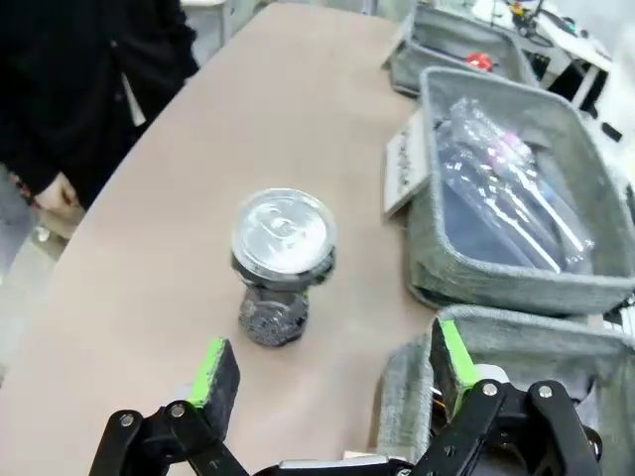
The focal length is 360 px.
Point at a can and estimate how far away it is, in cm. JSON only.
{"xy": [283, 237], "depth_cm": 18.6}
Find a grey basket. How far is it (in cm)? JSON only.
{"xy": [546, 118], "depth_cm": 40.7}
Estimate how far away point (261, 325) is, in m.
0.252
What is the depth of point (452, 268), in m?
0.253
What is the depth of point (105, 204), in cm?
34.1
